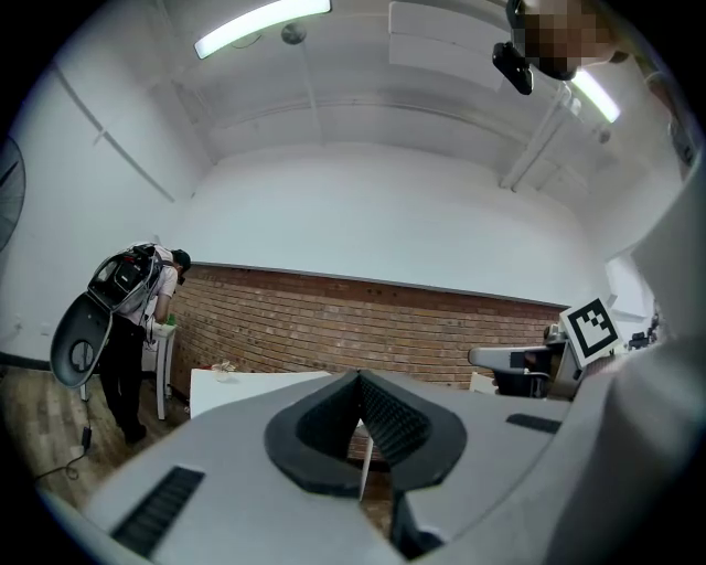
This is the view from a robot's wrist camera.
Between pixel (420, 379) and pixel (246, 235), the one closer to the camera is pixel (420, 379).
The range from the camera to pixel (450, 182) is 136 centimeters.
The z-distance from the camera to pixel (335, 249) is 120 centimeters.
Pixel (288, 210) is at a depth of 134 centimeters.
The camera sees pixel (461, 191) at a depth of 132 centimeters.
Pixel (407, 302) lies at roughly 120 centimeters from the camera.
